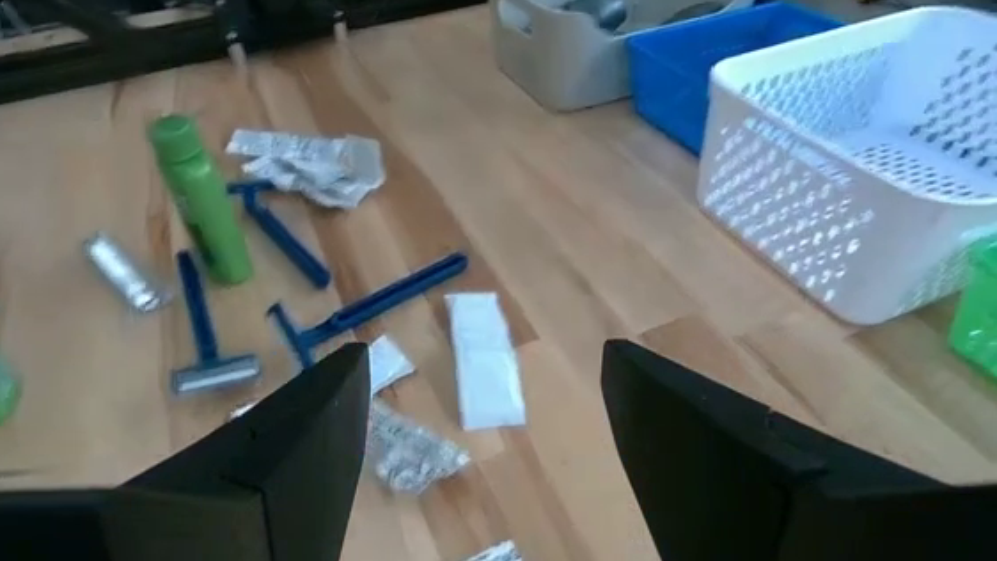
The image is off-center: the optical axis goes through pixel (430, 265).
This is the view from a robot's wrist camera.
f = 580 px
x, y, z in centimetres of the small bottle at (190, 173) relative to the camera (x right, y up, z forward)?

-12.5, 4.5, 28.7

